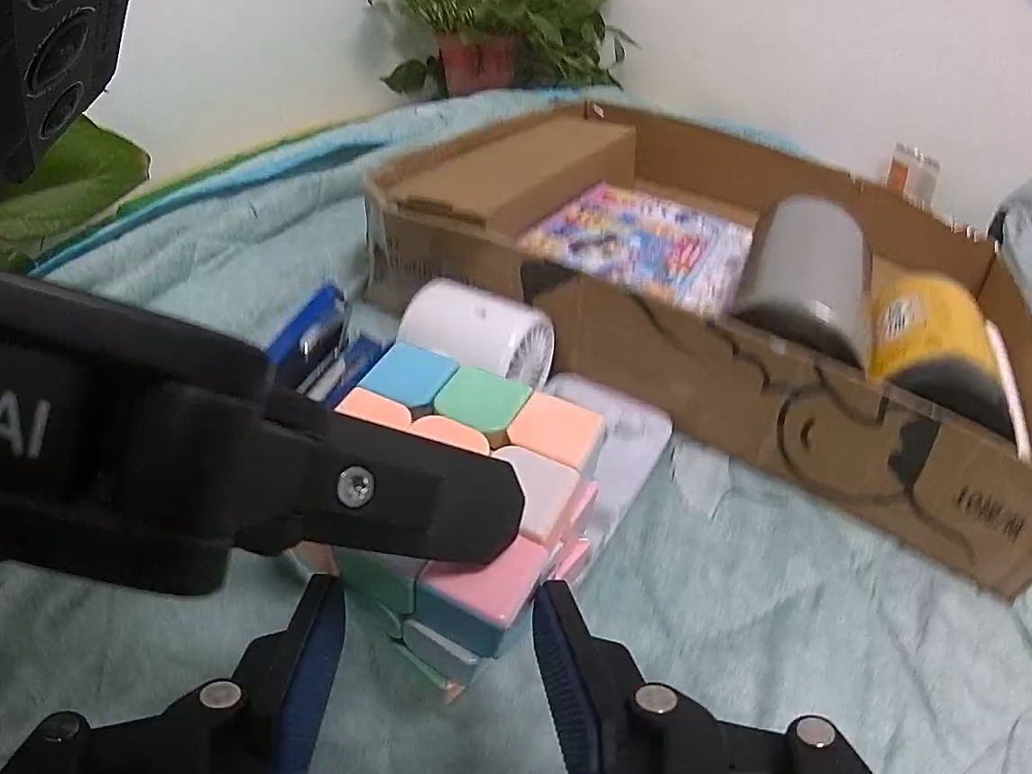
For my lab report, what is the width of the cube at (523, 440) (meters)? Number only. 0.02
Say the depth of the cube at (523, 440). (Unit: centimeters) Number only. 12
